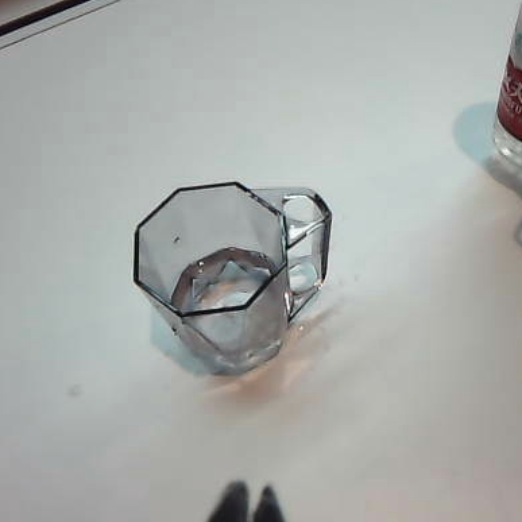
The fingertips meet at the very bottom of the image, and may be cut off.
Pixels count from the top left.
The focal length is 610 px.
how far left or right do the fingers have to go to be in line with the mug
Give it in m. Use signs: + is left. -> 0.045
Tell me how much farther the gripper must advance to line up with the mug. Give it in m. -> 0.274
